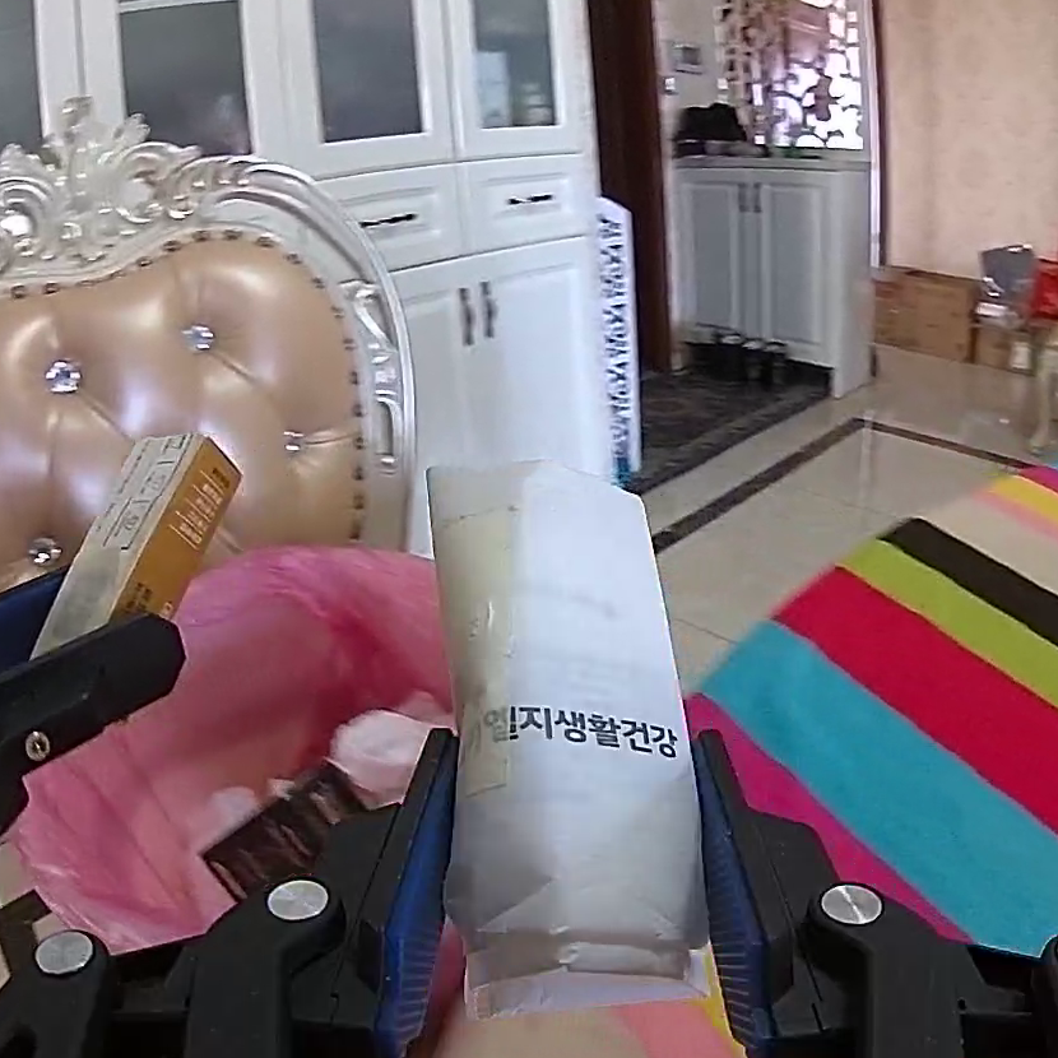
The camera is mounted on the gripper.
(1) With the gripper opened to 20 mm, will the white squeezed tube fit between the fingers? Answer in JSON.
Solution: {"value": false}
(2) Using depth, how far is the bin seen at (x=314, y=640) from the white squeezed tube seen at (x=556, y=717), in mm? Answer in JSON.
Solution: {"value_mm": 325}
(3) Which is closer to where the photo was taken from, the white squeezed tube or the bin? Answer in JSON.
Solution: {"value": "white squeezed tube"}
